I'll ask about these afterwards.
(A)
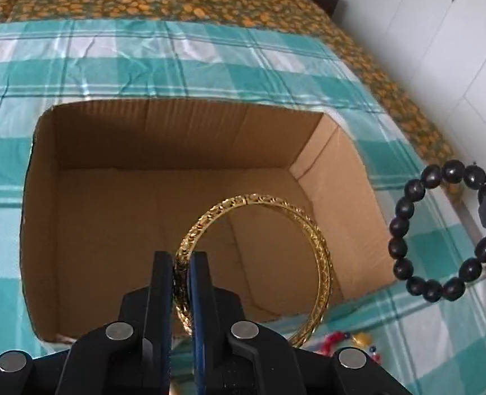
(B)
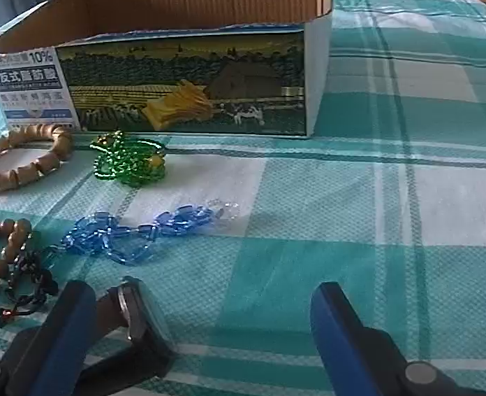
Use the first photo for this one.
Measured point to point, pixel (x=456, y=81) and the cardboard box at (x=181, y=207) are 205.1 centimetres apart.
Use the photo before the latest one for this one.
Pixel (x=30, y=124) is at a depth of 35.0 centimetres.
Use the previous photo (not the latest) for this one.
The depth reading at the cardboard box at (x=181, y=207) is 34.6 centimetres.
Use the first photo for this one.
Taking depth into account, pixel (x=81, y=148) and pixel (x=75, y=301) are 14.6 centimetres apart.
